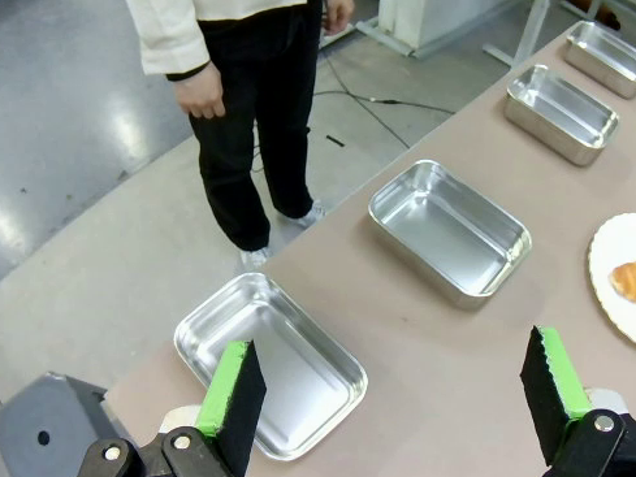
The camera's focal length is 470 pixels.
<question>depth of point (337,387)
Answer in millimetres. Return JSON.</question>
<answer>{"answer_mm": 490}</answer>
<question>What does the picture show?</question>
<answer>A robot's two green-and-black gripper fingers are over a table with metal trays and a plate of food, while a person stands beside it.</answer>
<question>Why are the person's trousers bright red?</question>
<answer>The person's trousers are actually black, not red.</answer>
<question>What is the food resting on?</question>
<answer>A white plate</answer>
